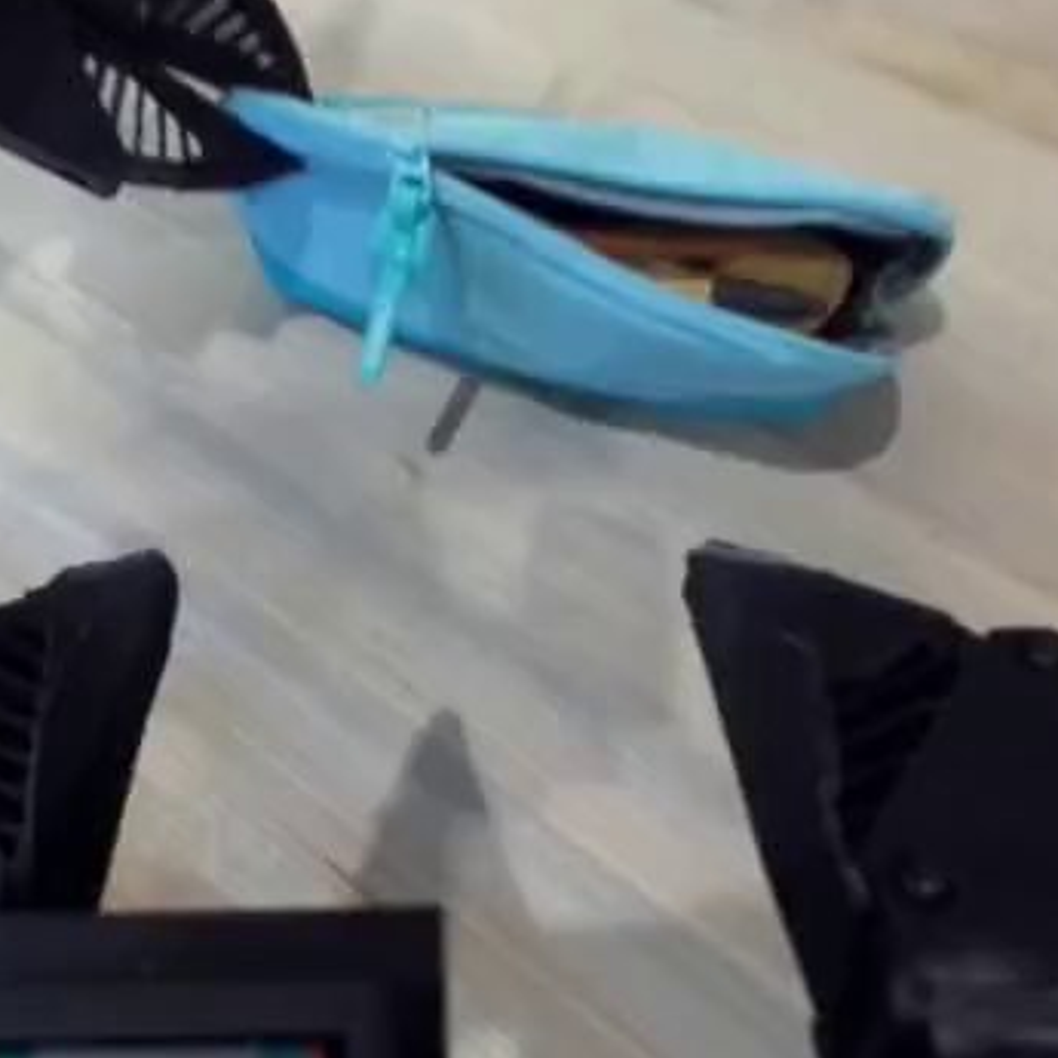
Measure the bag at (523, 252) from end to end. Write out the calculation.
Actual size ~ 21.8 cm
Endpoints: (246, 224), (908, 293)
Size in the image = sqrt((908 - 246)**2 + (293 - 224)**2) = 666 px
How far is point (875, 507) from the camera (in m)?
0.359
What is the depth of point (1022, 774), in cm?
12.2
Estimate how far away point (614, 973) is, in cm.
33.9
